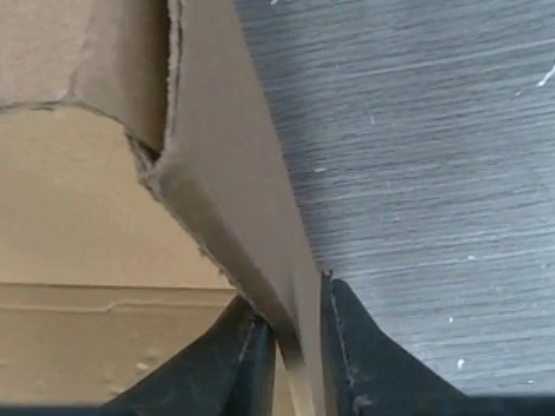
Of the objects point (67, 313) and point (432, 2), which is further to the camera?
point (67, 313)

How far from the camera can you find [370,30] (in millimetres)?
235

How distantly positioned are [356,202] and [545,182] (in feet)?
0.223

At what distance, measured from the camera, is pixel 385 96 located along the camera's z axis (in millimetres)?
238

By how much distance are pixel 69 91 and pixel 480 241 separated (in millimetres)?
185

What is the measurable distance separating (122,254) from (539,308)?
0.154 meters

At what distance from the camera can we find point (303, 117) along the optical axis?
24.5 centimetres

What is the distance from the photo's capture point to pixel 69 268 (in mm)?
257

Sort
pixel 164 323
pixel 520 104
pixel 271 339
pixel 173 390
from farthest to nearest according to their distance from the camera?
pixel 164 323
pixel 520 104
pixel 271 339
pixel 173 390

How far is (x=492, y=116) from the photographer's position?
0.230m

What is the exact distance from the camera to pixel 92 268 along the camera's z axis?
25.4cm

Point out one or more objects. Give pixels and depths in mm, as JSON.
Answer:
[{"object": "wall", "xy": [236, 202], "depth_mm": 110}]

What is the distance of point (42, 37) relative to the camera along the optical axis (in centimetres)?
9.4

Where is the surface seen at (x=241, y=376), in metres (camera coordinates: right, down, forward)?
(-0.005, 0.023, 0.090)

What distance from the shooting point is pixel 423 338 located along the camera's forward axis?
0.812 ft

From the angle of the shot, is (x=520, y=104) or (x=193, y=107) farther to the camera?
(x=520, y=104)

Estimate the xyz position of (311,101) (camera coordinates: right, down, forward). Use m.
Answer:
(0.013, -0.040, 0.244)

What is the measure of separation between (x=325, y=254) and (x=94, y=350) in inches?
3.75
